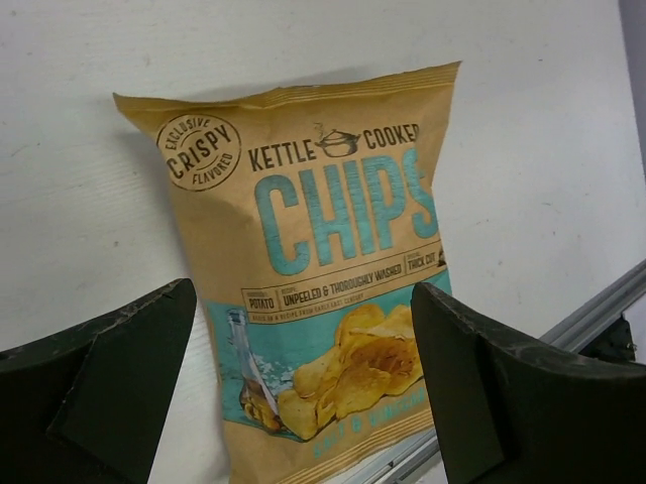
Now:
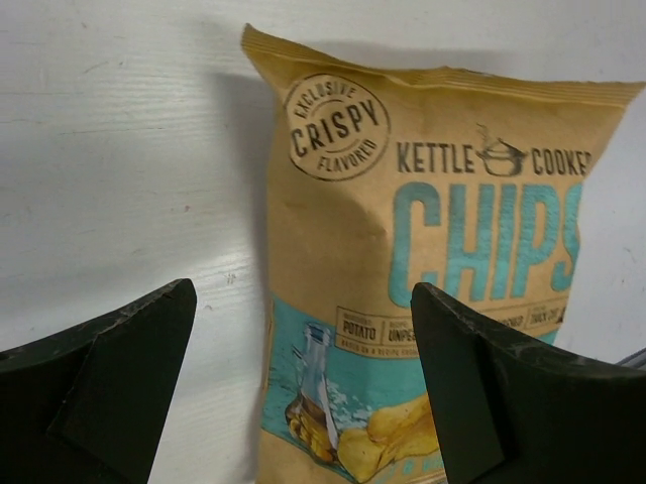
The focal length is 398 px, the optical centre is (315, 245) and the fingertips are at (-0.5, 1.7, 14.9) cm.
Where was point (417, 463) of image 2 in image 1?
[363, 419]
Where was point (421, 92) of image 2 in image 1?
[271, 111]
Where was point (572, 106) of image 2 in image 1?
[403, 93]
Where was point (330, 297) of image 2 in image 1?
[234, 283]
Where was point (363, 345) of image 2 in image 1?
[268, 314]
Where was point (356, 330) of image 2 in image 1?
[259, 303]
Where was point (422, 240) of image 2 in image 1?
[286, 218]
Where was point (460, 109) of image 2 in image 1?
[301, 115]
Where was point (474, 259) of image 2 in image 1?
[336, 225]
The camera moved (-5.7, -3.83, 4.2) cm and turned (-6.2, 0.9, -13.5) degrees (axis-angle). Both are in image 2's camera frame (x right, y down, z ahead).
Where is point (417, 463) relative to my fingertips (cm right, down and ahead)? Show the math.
Same point in image 1: (363, 419)
Lens distortion: small
Without the rotation = (363, 419) rotated by (6.2, -0.9, 13.5) degrees = (320, 375)
Shift in x = 320 − 417 = -97 px
Pixels from centre = 320 − 315 = 5 px
Depth = (focal length × move right − pixels from centre × move ahead) ÷ shift = (398 × (-5.7) − 5 × 4.2) ÷ (-97) = (-2268.6 − 21) ÷ (-97) = -2289.6 ÷ (-97) = 23.6 cm
Right of the camera ≈ 6.1 cm
Down from the camera ≈ 13.1 cm
From the fingertips = (right, down, depth) − fingertips = (6.1, 13.1, 23.6) − (-0.5, 1.7, 14.9) = (6.6, 11.4, 8.7) cm
Is that point where the fingertips would close? no
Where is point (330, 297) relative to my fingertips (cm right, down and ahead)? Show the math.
Same point in image 1: (234, 283)
Lens distortion: small
Without the rotation = (234, 283) rotated by (6.2, -0.9, 13.5) degrees = (226, 220)
Shift in x = 226 − 330 = -104 px
Pixels from centre = 226 − 315 = -89 px
Depth = (focal length × move right − pixels from centre × move ahead) ÷ shift = (398 × (-5.7) − (-89) × 4.2) ÷ (-104) = (-2268.6 − (-373.8)) ÷ (-104) = -1894.8 ÷ (-104) = 18.2 cm
Right of the camera = (x − centre x) × depth ÷ focal length = (330 − 315) × 18.2 ÷ 398 = 0.7 cm
Down from the camera = (y − centre y) × depth ÷ focal length = (297 − 245) × 18.2 ÷ 398 = 2.4 cm
From the fingertips = (right, down, depth) − fingertips = (0.7, 2.4, 18.2) − (-0.5, 1.7, 14.9) = (1.2, 0.7, 3.3) cm
Is that point where the fingertips would close? no
